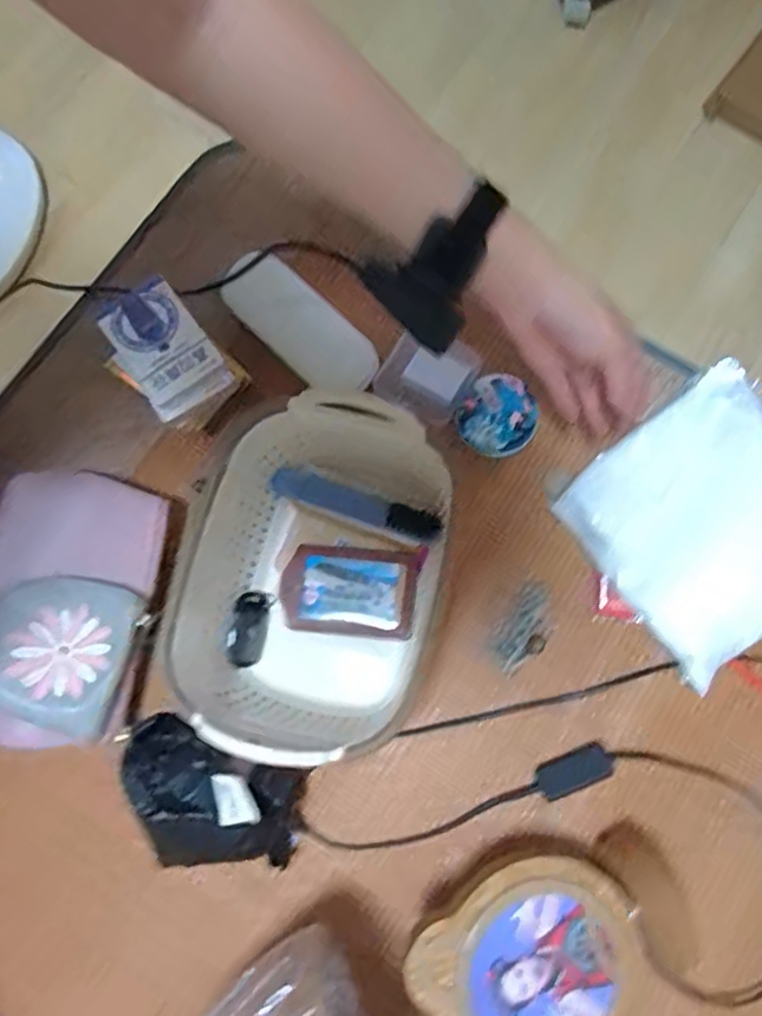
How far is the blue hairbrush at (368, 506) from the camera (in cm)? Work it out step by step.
Edges: (271, 476), (441, 534)
Real span across the line of sight ≈ 14.4 cm
Apparent span = √((441 - 271)² + (534 - 476)²) = 180 px
Focal length ≈ 690 px
Depth = focal length × real span / apparent span = 690 × 14.4 / 180 = 55.2 cm
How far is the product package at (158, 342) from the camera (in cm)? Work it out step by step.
Edges: (113, 303), (206, 422)
Real span across the line of sight ≈ 11.6 cm
Apparent span = √((206 - 113)² + (422 - 303)²) = 151 px
Depth = focal length × real span / apparent span = 690 × 11.6 / 151 = 53.0 cm
